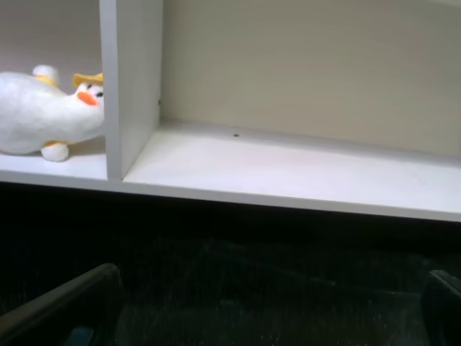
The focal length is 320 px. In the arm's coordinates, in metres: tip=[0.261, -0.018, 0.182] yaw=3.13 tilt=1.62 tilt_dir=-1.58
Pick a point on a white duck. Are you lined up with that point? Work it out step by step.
White duck: at (38, 110)
Where the gripper would land, going straight down: below the picture
Offset right in the picture ≈ -0.220 m
Offset up in the picture ≈ 0.210 m
Picture right, in the arm's axes = (cos(yaw), sin(yaw)) = (cos(3.13), sin(3.13)) = (-1.000, 0.012)
Picture up, in the arm's axes = (-sin(yaw), cos(yaw)) = (-0.012, -1.000)
Move = offset right × picture right + offset up × picture up = -0.220 × (-1.000, 0.012) + 0.210 × (-0.012, -1.000) = (0.217, -0.213) m
New position = tip + move = (0.261, -0.018) + (0.217, -0.213) = (0.478, -0.231) m
Distance to move = √(0.217² + (-0.213)²) = 0.304 m
Lined up (within 0.02 m)? 0.304 ≥ 0.02, so no
